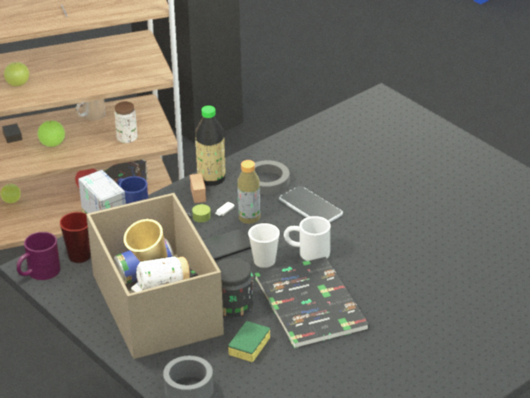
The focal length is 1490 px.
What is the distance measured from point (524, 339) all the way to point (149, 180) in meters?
1.87

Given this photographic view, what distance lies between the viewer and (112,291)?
3.15 metres

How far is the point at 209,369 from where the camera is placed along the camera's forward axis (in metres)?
3.00

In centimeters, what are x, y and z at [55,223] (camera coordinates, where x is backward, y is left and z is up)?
(-454.2, 63.8, -7.5)

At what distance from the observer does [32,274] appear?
3311 millimetres

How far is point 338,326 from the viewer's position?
3.15m

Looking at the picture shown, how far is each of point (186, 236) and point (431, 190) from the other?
660 millimetres

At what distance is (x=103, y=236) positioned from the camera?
326.9cm

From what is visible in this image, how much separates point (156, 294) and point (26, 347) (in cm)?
119.1

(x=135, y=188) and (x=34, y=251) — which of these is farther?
(x=135, y=188)

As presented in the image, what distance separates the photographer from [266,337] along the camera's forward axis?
122.80 inches

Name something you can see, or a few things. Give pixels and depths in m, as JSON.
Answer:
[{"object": "phone", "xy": [310, 204], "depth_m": 3.512}, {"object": "jar", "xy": [161, 272], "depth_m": 3.052}]

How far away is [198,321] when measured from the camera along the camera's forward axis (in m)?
3.11

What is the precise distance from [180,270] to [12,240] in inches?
60.10

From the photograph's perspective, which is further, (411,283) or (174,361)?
(411,283)

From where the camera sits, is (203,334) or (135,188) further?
(135,188)

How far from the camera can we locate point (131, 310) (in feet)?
9.92

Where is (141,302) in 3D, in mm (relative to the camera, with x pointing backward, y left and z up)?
(-3020, 251, -209)
